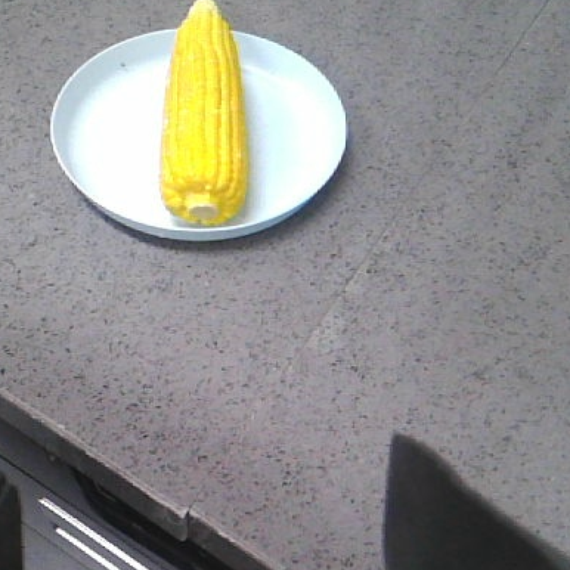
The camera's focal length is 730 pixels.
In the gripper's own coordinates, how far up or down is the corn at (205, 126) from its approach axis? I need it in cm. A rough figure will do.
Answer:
up: 3 cm
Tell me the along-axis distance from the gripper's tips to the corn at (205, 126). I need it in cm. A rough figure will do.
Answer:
32 cm
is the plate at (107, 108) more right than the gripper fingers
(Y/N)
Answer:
N
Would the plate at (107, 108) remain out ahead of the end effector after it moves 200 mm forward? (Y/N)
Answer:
Y
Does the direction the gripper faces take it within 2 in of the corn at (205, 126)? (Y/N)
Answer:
Y
